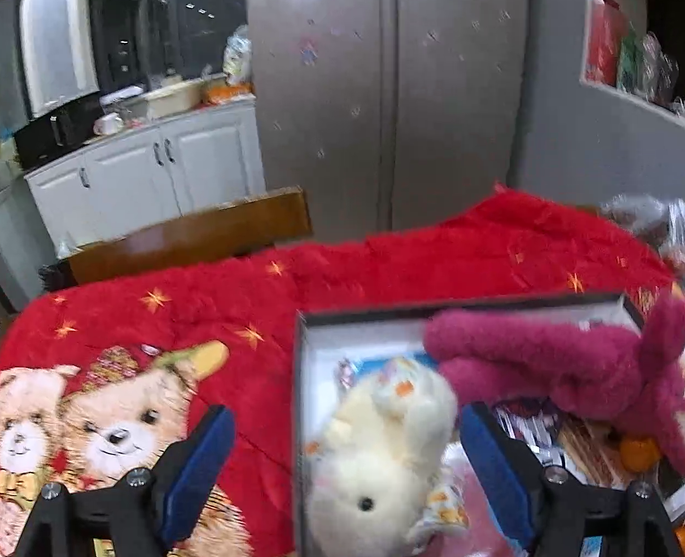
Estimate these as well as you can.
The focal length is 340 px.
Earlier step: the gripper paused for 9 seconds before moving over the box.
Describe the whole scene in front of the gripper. A red fuzzy cloth printed with bears and gold stars is spread out in the foreground, with an open box holding a cream plush toy, a magenta plush toy and various small items. Behind it are a wooden chair back, white cabinets with a cluttered countertop, and tall grey doors.
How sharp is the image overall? Somewhat soft and grainy
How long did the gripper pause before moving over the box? The gripper paused for 9 seconds.
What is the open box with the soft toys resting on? The open box is resting on a red fuzzy cloth with gold stars and printed bears.
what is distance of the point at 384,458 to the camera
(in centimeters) 12.4
